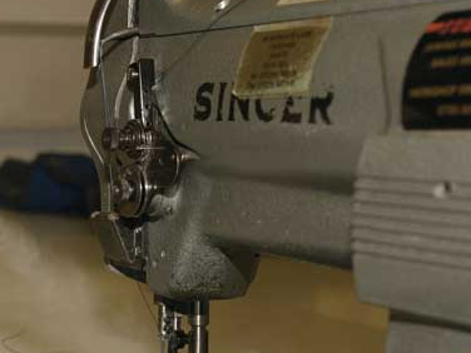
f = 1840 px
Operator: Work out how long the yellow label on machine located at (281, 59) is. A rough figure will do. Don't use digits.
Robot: Six centimetres.
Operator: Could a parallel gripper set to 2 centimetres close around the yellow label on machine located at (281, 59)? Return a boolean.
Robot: False
